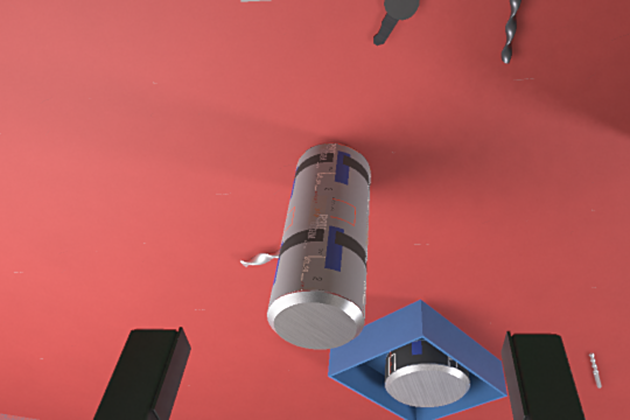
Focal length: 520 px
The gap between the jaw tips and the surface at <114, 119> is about 29 centimetres.
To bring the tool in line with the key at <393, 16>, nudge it right.
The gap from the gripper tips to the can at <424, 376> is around 39 centimetres.
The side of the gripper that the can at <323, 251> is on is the left.
